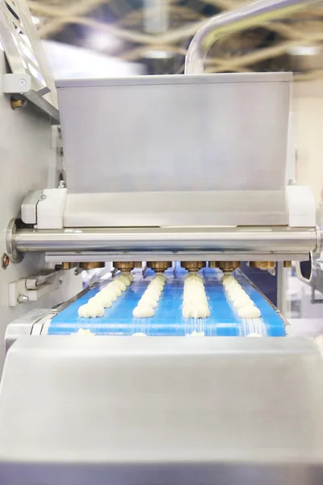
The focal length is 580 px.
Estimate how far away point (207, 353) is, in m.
1.01
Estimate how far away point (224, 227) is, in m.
1.31
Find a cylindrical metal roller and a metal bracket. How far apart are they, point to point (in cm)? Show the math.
Cylindrical metal roller: at (167, 238), depth: about 130.7 cm
Metal bracket: at (33, 287), depth: about 137.8 cm
Gap in the image plane: about 33.8 cm
Depth gap = 137.8 - 130.7 = 7.1 cm
Total distance = sqrt(gap in the image plane^2 + depth gap^2) = sqrt(33.8^2 + 7.1^2) = 34.5 cm
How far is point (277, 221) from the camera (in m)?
1.32
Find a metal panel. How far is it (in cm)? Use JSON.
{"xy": [175, 133], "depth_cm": 134.4}
